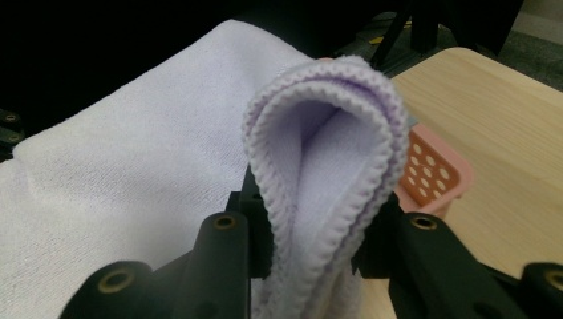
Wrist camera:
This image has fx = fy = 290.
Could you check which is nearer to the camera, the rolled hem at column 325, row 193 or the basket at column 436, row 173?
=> the rolled hem
